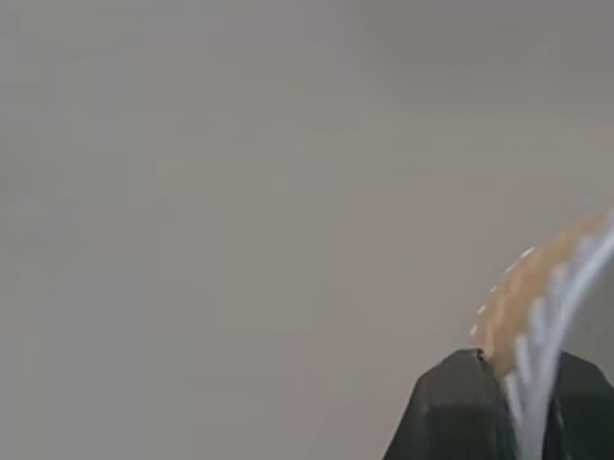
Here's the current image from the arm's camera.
From the viewpoint of this photo, pixel 300,45 is 6.5 inches away.
Checking pixel 353,74 against pixel 591,410, the farther from the camera turns out to be pixel 353,74.
Pixel 574,380 lies at roughly 2.9 inches from the camera.
The distance of pixel 353,74 from pixel 591,410 is about 4.3 inches.
In the real scene, pixel 574,380 and pixel 300,45 are separated by 4.3 inches, point to point.
